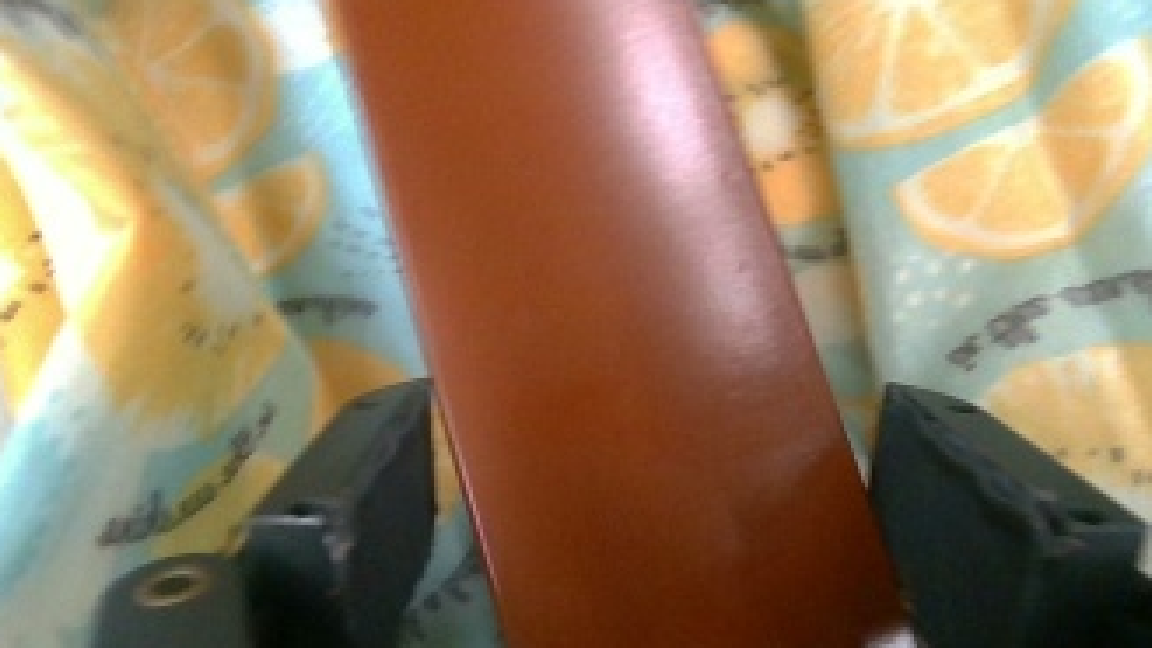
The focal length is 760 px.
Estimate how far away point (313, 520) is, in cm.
6.8
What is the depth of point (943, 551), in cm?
7.9
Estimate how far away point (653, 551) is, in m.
0.088
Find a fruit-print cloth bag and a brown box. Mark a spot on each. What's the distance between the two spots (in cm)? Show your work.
Fruit-print cloth bag: at (1041, 246), depth ≈ 9.8 cm
Brown box: at (635, 387), depth ≈ 9.1 cm
Offset across the image ≈ 5.6 cm
Depth offset = 9.8 - 9.1 = 0.7 cm
Straight-line distance = sqrt(offset across the image^2 + depth offset^2) = sqrt(5.6^2 + 0.7^2) = 5.6 cm
